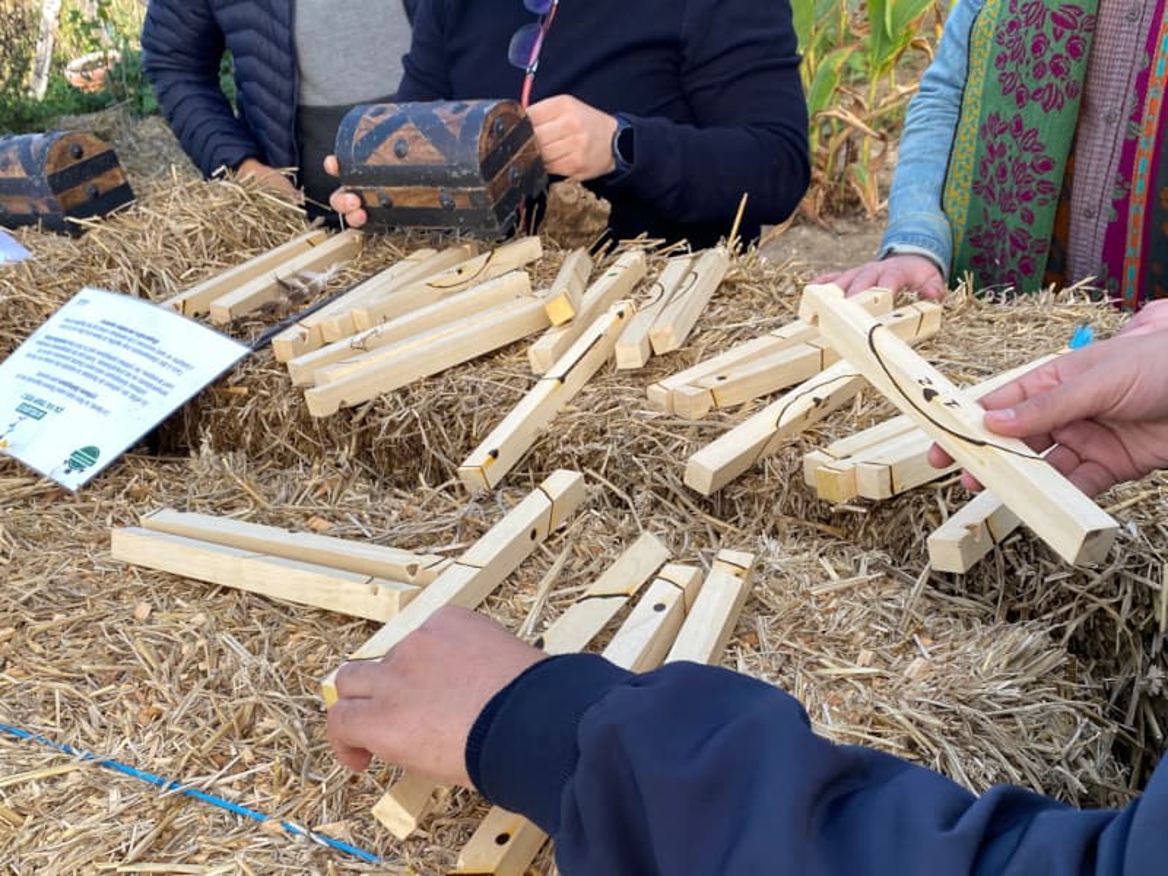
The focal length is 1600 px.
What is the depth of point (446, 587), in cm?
112.3
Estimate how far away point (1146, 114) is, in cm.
156.1
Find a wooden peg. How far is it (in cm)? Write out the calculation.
Pixel: (967, 429)
Edge pixels: (806, 289), (1104, 555)
Size in pixels = sqrt((1104 - 806)**2 + (555 - 289)**2) = 399 px
Actual size ~ 27.4 cm
Depth = focal length * actual size / size in pixels = 1600 * 27.4 / 399 = 109.9 cm
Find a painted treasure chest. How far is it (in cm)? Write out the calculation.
Pixel: (441, 164)
Edge pixels: (337, 158), (546, 174)
Size in pixels = sqrt((546 - 337)**2 + (174 - 158)**2) = 210 px
Actual size ~ 21.0 cm
Depth = focal length * actual size / size in pixels = 1600 * 21.0 / 210 = 160.0 cm
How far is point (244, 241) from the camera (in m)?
1.797
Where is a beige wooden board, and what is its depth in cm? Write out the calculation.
Pixel: (551, 641)
Edge pixels: (387, 825), (659, 539)
Size in pixels = sqrt((659 - 387)**2 + (825 - 539)**2) = 395 px
Actual size ~ 27.1 cm
Depth = focal length * actual size / size in pixels = 1600 * 27.1 / 395 = 109.8 cm
